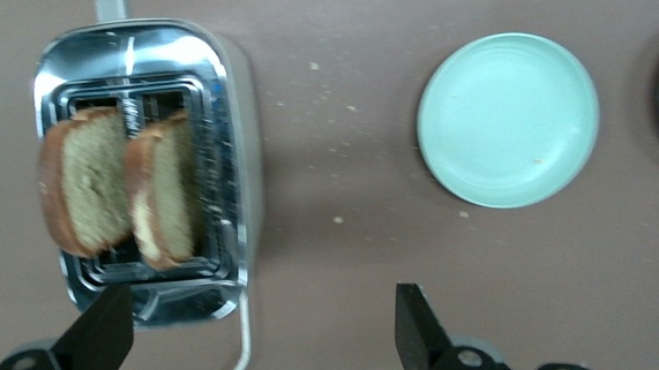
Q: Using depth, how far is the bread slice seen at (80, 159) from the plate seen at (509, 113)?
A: Just about 44.8 centimeters.
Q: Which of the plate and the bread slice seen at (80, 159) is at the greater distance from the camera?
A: The plate, it's more distant.
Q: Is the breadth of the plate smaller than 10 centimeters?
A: no
